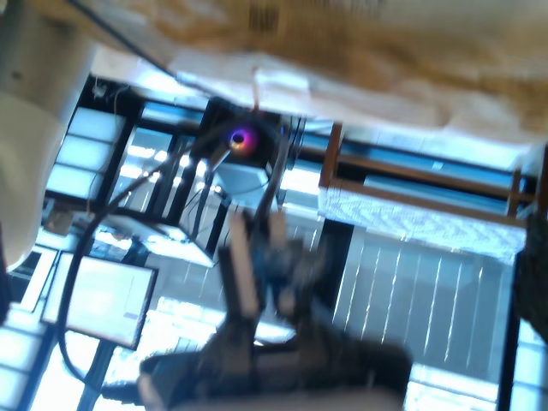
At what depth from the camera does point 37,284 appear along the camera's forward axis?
220.6 centimetres

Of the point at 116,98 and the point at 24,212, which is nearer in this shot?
the point at 24,212

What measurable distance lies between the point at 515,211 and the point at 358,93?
6.705 ft

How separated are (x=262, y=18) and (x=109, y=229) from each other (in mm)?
1731

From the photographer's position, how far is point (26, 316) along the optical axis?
2.353 m

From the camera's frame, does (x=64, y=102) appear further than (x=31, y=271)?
No

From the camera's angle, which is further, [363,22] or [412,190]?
[412,190]

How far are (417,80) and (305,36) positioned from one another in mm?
94

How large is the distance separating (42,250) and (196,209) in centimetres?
83.9

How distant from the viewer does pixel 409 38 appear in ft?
1.248

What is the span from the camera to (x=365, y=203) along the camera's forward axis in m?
2.005

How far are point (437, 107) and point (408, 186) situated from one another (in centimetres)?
195.7

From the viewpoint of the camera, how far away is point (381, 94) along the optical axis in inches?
17.05

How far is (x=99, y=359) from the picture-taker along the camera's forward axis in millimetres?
2434

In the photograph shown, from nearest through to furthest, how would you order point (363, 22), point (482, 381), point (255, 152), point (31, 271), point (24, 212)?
point (363, 22), point (24, 212), point (255, 152), point (31, 271), point (482, 381)

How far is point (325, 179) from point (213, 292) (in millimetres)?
1244

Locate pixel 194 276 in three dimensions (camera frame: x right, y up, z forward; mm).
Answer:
(-436, -380, 2949)

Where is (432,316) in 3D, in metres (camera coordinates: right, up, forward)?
(0.895, -0.597, 2.916)

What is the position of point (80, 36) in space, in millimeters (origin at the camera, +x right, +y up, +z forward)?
(-190, 172, 524)

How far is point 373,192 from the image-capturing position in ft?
6.374

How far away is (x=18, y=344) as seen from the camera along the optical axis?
2333 mm

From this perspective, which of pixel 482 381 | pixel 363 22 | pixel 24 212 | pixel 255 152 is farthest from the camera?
pixel 482 381

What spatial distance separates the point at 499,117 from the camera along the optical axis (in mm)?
428
